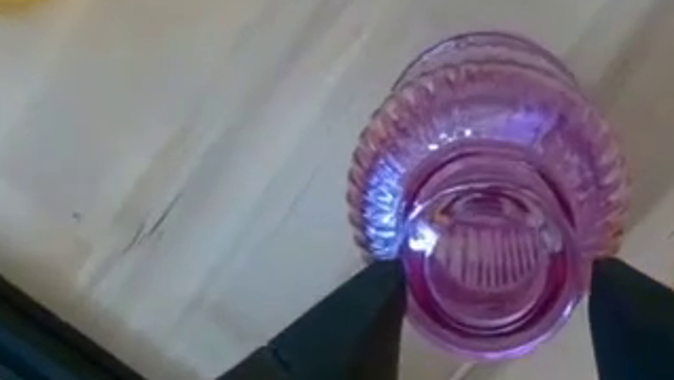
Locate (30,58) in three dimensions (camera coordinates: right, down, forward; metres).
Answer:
(-0.100, -0.044, 0.243)

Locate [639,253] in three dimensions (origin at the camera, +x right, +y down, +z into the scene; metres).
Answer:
(0.102, 0.022, 0.219)

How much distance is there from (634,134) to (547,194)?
12.5 centimetres

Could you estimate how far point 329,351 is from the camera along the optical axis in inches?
2.88

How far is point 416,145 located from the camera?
12.3 cm

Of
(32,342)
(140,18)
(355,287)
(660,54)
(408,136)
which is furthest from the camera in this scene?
(32,342)

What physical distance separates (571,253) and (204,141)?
160mm

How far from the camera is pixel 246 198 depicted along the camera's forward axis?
0.241 meters

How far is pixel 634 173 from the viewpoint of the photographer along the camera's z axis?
0.700 feet

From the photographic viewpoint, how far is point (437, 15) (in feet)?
0.702

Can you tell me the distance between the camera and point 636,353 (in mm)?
82

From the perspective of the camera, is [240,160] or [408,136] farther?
[240,160]

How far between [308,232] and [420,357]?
2.35 inches

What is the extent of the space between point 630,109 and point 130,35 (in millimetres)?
164

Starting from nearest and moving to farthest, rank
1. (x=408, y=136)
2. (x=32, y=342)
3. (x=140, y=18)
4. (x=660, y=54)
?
(x=408, y=136)
(x=660, y=54)
(x=140, y=18)
(x=32, y=342)

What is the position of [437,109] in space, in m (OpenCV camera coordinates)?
(0.018, -0.015, 0.123)

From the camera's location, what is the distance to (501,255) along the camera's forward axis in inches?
4.07

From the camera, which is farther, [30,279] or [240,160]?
[30,279]

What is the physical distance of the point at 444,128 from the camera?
0.121 m

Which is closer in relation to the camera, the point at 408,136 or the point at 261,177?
the point at 408,136

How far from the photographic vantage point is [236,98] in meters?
0.233

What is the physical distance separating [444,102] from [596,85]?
109 mm

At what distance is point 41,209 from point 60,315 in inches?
1.57
